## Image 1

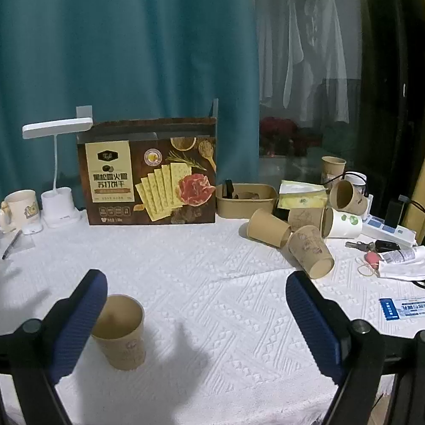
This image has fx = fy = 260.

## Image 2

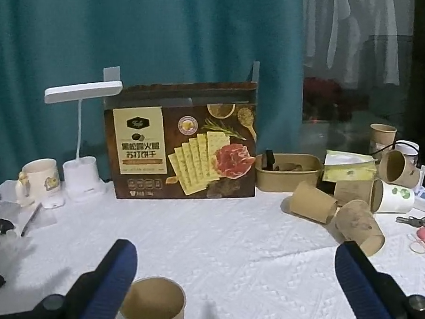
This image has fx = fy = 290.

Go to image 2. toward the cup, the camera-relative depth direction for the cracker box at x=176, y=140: closer
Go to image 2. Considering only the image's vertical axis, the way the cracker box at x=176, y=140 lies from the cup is up.
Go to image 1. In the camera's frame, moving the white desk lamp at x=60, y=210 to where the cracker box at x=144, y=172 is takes 254 mm to the right, 93 mm up and 52 mm back.
